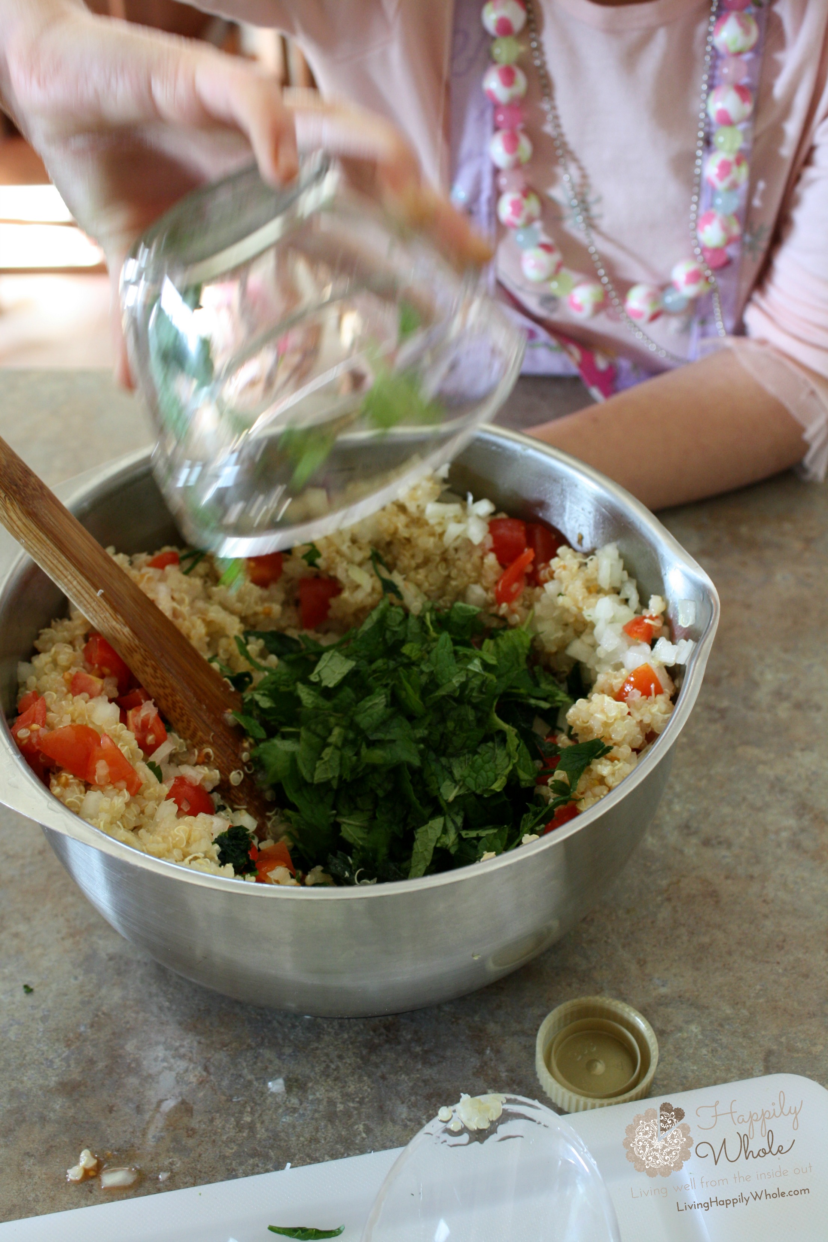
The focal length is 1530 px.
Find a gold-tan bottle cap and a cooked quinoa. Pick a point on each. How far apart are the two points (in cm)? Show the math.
Gold-tan bottle cap: at (595, 1053), depth ≈ 44.7 cm
Cooked quinoa: at (421, 575), depth ≈ 54.6 cm
Difference in the image plane ≈ 15.1 cm
Depth difference = 54.6 - 44.7 = 9.9 cm
Total distance = √(difference in the image plane² + depth difference²) = √(15.1² + 9.9²) = 18.1 cm
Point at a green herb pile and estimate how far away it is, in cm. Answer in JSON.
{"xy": [407, 740], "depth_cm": 47.5}
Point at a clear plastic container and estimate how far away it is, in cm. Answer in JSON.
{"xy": [304, 359], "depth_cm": 38.8}
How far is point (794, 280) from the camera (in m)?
0.670
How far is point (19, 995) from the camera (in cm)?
47.3
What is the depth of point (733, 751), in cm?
54.5
